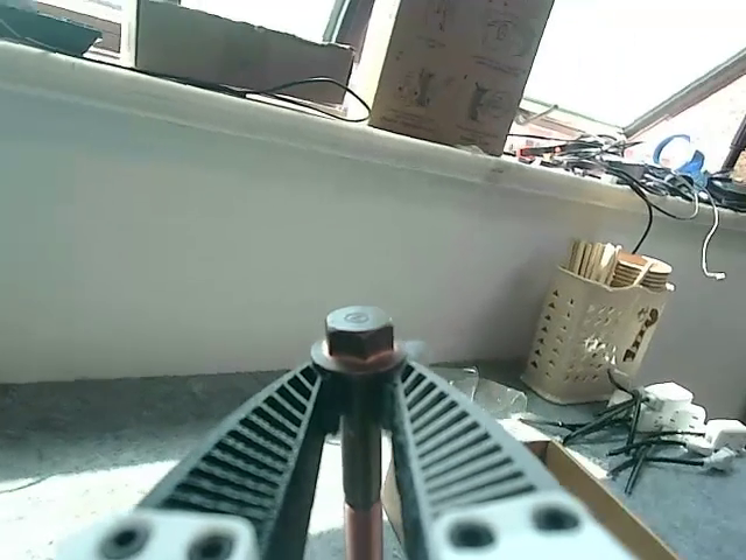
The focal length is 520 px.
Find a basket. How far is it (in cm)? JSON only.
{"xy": [595, 327], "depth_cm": 60.9}
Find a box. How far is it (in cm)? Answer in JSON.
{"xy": [457, 57], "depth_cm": 55.2}
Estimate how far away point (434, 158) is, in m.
0.523
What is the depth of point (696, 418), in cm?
60.0
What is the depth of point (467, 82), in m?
0.567
